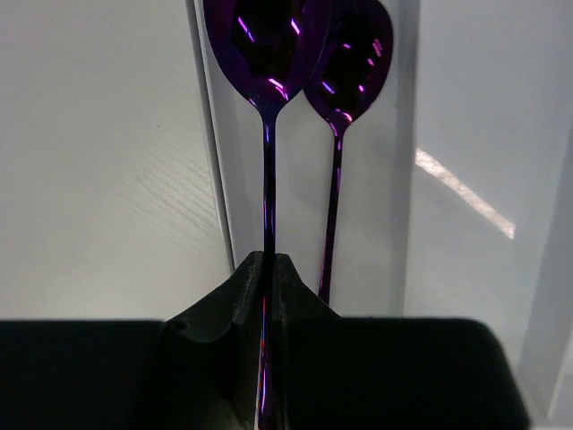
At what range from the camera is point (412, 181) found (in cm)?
17.7

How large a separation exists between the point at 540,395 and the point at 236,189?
0.775 ft

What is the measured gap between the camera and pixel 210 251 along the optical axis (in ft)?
0.686

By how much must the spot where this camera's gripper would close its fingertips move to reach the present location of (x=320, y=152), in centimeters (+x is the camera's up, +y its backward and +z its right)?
(5.1, -2.6, 2.4)

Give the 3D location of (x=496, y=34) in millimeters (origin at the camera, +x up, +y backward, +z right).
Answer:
(80, -150, 92)

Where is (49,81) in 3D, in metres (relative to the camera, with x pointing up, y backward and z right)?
(0.073, -0.180, -0.122)

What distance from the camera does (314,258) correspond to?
0.199 metres

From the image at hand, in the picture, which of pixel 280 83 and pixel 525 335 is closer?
pixel 280 83

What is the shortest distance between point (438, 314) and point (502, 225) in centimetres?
6.3

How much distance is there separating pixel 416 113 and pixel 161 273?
172 mm

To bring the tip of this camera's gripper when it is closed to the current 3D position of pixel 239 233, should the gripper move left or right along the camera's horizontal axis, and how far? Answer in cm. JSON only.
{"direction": "left", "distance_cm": 1.9}

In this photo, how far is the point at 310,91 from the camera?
0.493ft

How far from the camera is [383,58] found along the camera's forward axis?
5.64 inches

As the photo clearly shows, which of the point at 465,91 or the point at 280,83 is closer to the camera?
the point at 280,83

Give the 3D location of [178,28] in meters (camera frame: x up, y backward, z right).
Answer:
(0.091, -0.165, -0.050)

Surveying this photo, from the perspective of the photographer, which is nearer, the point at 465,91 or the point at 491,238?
the point at 465,91

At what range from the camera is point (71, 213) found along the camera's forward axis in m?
0.209

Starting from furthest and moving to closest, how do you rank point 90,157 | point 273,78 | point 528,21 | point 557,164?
point 90,157 > point 557,164 > point 528,21 > point 273,78

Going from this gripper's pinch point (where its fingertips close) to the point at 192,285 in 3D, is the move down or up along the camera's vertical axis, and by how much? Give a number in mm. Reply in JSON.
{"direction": "down", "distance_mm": 24}

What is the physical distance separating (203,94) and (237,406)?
14.8cm

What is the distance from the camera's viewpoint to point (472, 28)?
5.89 inches

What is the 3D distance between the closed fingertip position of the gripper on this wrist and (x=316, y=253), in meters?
0.054

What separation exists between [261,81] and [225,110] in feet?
0.186

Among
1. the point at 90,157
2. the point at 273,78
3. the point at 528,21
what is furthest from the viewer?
the point at 90,157

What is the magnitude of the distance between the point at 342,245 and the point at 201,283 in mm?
91

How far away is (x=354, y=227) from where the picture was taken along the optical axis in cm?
19.0

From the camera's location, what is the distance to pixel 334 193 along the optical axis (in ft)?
0.597
